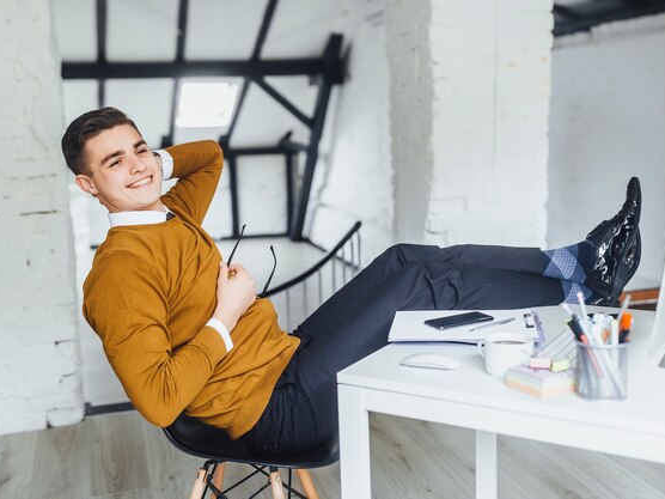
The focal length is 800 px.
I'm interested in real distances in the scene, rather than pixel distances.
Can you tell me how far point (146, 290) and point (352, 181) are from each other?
6311mm

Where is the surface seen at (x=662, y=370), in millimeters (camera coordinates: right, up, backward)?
(535, -196, -1294)

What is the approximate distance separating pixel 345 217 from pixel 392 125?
14.6 ft

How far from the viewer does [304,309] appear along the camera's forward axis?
5839 mm

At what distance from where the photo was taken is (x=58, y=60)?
9.59ft

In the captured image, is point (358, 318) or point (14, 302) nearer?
point (358, 318)

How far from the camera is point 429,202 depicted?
3.25 meters

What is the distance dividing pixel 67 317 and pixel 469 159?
1699 millimetres

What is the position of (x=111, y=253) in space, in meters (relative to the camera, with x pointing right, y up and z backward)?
(-0.42, -0.01, -1.53)

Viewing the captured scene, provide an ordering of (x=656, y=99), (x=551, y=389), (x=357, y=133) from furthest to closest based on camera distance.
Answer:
1. (x=357, y=133)
2. (x=656, y=99)
3. (x=551, y=389)

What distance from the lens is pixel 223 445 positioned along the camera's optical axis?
1.68 metres

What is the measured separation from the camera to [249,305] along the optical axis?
1.74 m

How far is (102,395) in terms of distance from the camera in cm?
378

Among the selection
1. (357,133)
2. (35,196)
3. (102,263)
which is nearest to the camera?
(102,263)

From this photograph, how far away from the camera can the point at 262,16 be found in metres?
7.12

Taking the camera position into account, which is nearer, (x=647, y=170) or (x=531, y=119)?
(x=531, y=119)

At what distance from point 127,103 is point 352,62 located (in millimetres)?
2325

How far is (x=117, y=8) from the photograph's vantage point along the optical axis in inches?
259

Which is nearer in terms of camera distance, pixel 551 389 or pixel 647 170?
pixel 551 389

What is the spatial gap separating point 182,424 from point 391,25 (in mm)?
2290

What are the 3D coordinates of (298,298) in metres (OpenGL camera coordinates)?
(-0.27, -0.39, -6.37)

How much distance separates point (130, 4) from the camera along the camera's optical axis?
6565 millimetres

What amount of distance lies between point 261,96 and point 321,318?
698cm
